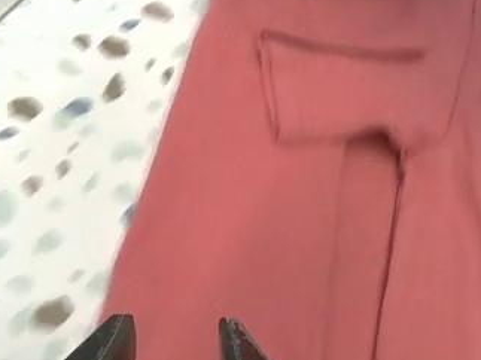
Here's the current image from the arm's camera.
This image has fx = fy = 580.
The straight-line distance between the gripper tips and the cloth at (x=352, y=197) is 225 millimeters.
